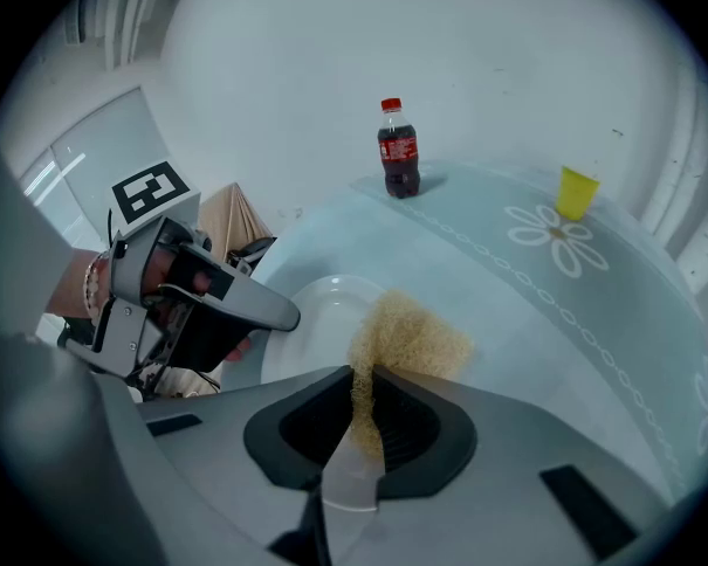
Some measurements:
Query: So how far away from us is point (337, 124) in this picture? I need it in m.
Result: I'd say 0.661 metres.
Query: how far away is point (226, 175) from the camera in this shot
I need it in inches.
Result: 56.4 inches.
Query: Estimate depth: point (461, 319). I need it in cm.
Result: Around 12.9 centimetres.
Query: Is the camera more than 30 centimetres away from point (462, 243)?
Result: no
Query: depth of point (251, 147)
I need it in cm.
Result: Close to 100.5 centimetres.
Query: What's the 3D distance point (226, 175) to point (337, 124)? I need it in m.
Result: Roughly 1.481 metres in a straight line.
